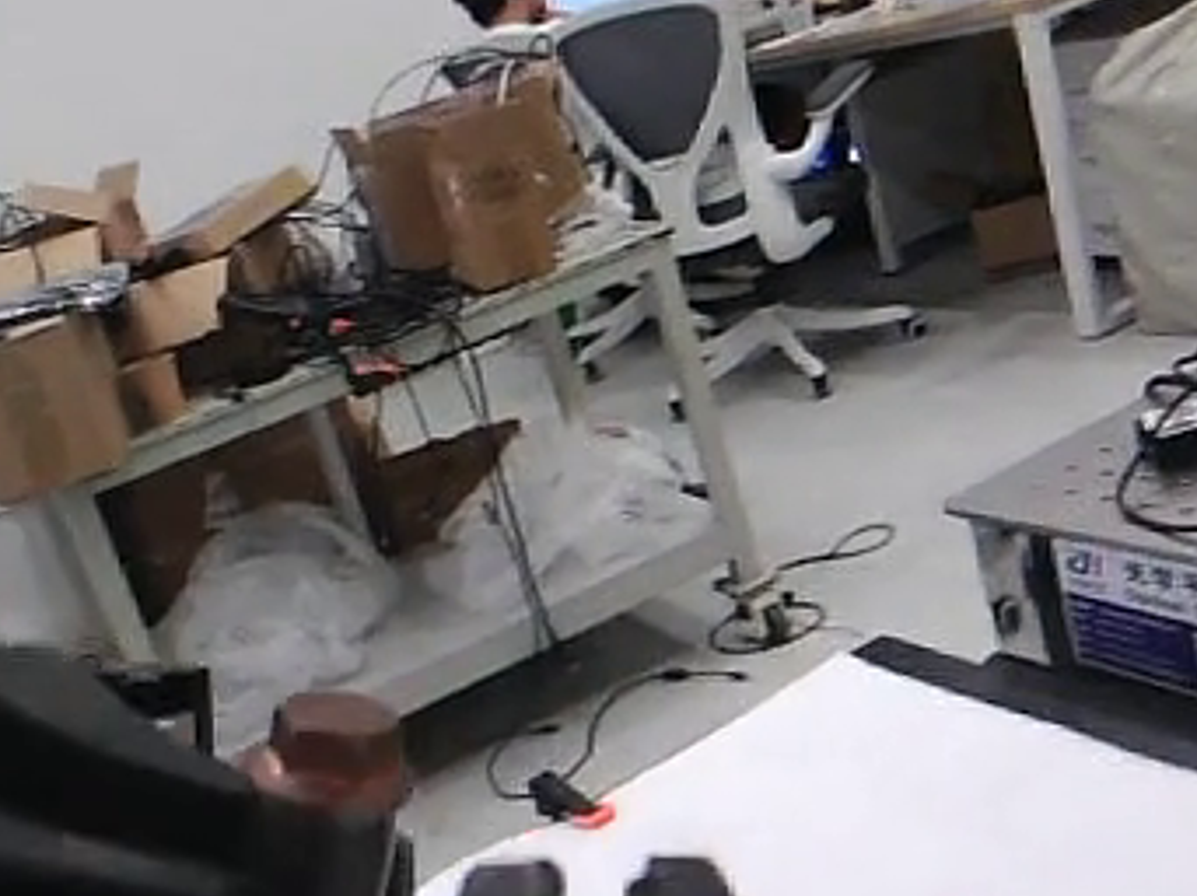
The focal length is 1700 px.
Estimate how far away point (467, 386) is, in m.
2.807
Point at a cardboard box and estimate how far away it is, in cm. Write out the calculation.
Location: (33, 397)
Endpoints: (12, 335), (64, 484)
Size in the image = √((64 − 12)² + (484 − 335)²) = 158 px
Actual size ≈ 20.1 cm
Depth = focal length × actual size / size in the image = 1700 × 20.1 / 158 = 216.3 cm
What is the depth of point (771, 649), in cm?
276.9
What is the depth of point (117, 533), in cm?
266.0
